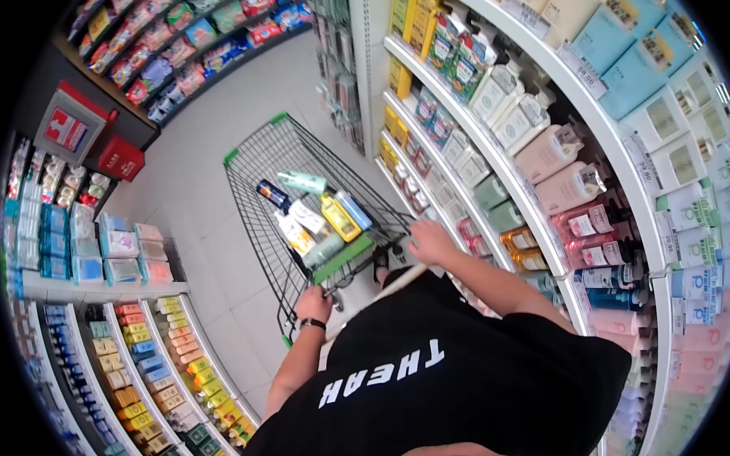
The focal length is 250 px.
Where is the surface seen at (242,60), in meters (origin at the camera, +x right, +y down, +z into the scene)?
(-1.242, -1.663, 1.807)

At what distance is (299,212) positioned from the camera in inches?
44.37

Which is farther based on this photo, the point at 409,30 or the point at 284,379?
the point at 409,30

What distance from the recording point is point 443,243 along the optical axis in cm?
59.0

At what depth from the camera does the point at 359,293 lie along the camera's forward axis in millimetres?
1457

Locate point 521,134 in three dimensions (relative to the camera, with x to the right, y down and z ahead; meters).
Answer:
(0.339, -0.205, 0.428)

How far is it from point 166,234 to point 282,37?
2224mm

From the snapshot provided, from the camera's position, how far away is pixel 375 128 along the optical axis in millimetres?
1214

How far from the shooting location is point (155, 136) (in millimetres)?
1754

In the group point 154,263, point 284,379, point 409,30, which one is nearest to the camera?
point 284,379

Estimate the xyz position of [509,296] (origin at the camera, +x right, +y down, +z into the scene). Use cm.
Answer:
(28.3, 13.7, 41.2)

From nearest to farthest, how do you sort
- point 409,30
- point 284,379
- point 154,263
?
point 284,379 → point 409,30 → point 154,263

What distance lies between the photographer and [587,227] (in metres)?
0.36

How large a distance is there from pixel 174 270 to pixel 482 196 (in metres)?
2.02

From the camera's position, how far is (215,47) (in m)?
1.61

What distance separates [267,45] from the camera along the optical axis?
1.84m

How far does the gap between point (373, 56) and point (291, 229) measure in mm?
810

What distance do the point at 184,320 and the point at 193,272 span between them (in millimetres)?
424

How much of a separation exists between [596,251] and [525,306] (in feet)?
0.78

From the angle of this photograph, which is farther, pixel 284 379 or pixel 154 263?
pixel 154 263

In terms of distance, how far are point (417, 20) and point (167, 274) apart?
79.93 inches

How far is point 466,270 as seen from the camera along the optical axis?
52.6 cm

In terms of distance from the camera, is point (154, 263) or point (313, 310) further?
point (154, 263)
